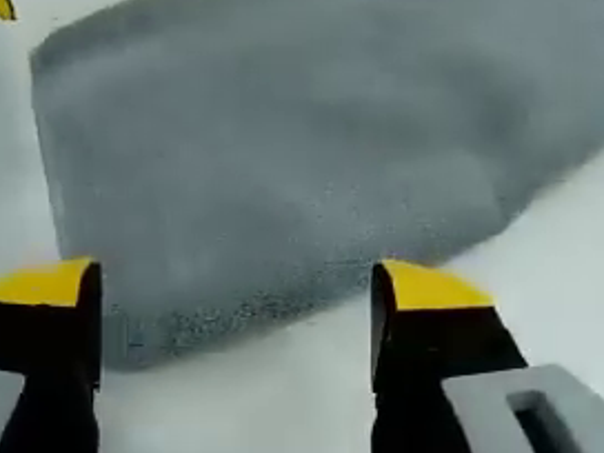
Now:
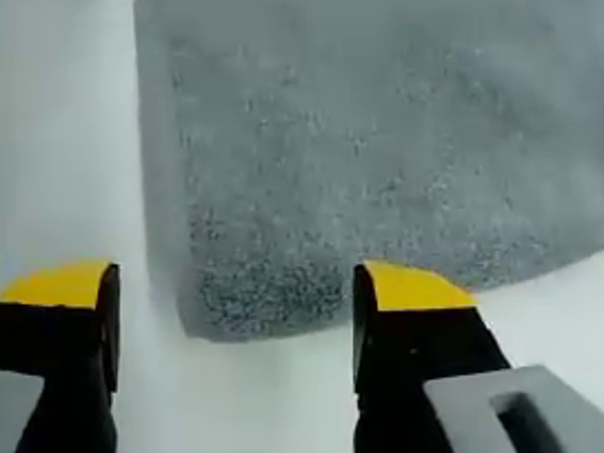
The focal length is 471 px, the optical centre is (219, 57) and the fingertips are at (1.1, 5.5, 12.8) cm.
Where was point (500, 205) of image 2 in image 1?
[380, 212]
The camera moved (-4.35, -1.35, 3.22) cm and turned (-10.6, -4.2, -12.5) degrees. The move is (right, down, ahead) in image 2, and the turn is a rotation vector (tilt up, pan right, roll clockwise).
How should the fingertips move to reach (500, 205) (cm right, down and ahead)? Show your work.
In image 1: (380, 212)
Lens distortion: too large to triangulate
Estimated depth: about 16.0 cm
Right of the camera: about 11.5 cm
Down from the camera: about 6.0 cm
Offset = (right, down, depth) - fingertips = (11.5, 6.0, 16.0) - (1.1, 5.5, 12.8) = (10.4, 0.5, 3.2) cm
Between the fingers? no
